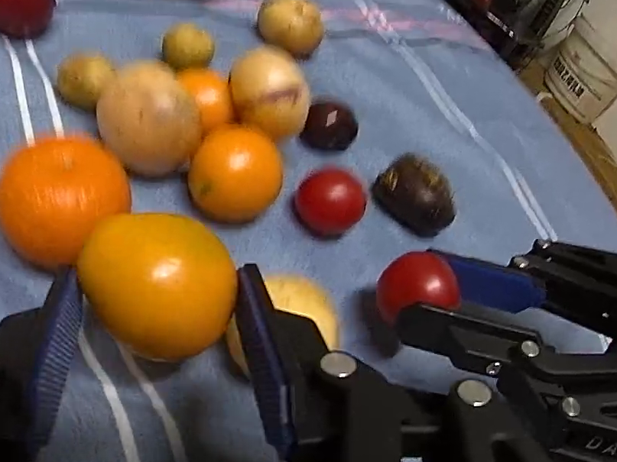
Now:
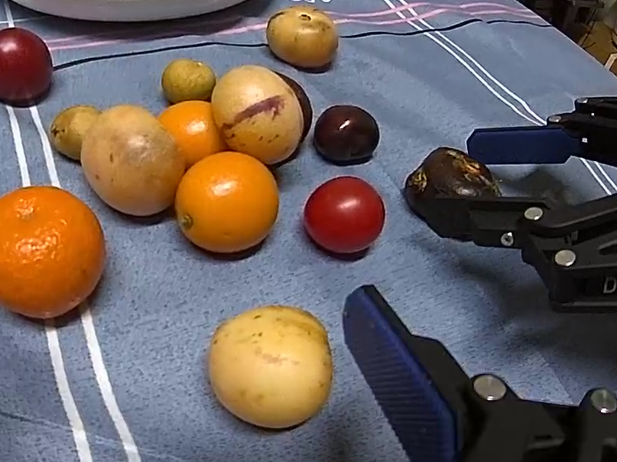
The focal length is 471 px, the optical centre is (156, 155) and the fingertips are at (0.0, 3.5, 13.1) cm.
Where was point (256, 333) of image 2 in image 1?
[290, 301]
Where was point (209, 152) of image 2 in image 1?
[222, 123]
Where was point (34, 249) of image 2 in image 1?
[73, 201]
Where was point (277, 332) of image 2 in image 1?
[301, 301]
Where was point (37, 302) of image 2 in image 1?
[65, 253]
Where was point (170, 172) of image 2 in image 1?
[193, 138]
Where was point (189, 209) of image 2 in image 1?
[209, 177]
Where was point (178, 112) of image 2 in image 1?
[194, 79]
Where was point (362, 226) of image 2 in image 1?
[346, 213]
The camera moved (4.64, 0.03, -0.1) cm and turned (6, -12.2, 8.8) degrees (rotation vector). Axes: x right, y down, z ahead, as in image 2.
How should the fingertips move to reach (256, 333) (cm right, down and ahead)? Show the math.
Same point in image 1: (290, 301)
Lens distortion: significant, but it mostly cancels in the depth
Without the rotation = (290, 301) rotated by (-6, 12.2, -8.8) degrees = (444, 340)
Shift in x = 444 - 256 = 188 px
Pixels from centre = 444 - 156 = 288 px
Depth = (focal length * move right - pixels from centre * move ahead) / shift = (471 * 4.64 - 288 * (-0.1)) / 188 = (2185.44 - (-28.8)) / 188 = 2214.24 / 188 = 11.8 cm
Right of the camera ~ 2.7 cm
Down from the camera ~ 4.8 cm
Offset = (right, down, depth) - fingertips = (2.7, 4.8, 11.8) - (0.0, 3.5, 13.1) = (2.7, 1.3, -1.3) cm
Is that point where the fingertips would close? maybe
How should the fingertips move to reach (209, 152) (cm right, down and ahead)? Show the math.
Same point in image 1: (222, 123)
Lens distortion: small
Without the rotation = (222, 123) rotated by (-6, 12.2, -8.8) degrees = (326, 154)
Shift in x = 326 - 209 = 117 px
Pixels from centre = 326 - 156 = 170 px
Depth = (focal length * move right - pixels from centre * move ahead) / shift = (471 * 4.64 - 170 * (-0.1)) / 117 = (2185.44 - (-17)) / 117 = 2202.44 / 117 = 18.8 cm
Right of the camera = (x - centre x) * depth / focal length = (209 - 156) * 18.8 / 471 = 2.1 cm
Down from the camera = (y - centre y) * depth / focal length = (152 - 155) * 18.8 / 471 = -0.1 cm
Offset = (right, down, depth) - fingertips = (2.1, -0.1, 18.8) - (0.0, 3.5, 13.1) = (2.1, -3.6, 5.7) cm
Is that point where the fingertips would close? no
